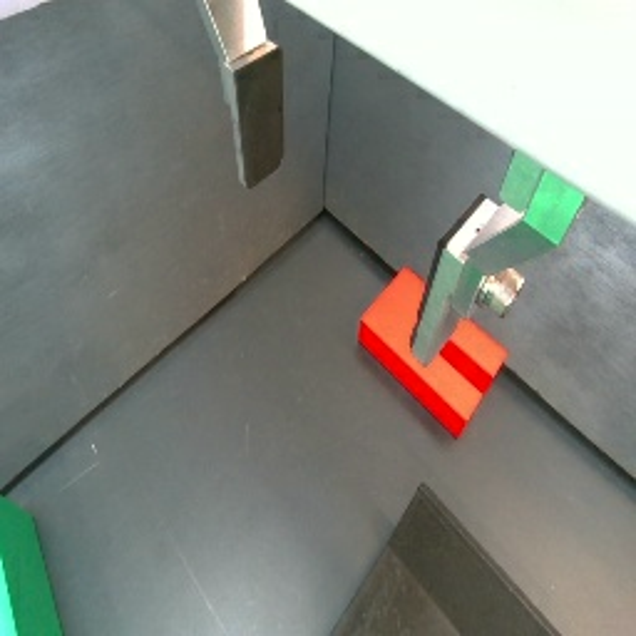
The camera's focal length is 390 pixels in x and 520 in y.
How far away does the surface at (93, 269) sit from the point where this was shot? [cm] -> 29.6 centimeters
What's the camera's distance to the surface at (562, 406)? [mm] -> 292 millimeters
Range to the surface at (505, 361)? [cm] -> 31.3 centimeters
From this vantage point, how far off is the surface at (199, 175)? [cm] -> 33.5 centimeters
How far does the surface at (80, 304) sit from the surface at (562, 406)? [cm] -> 37.0 centimeters
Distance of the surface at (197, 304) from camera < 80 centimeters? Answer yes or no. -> yes
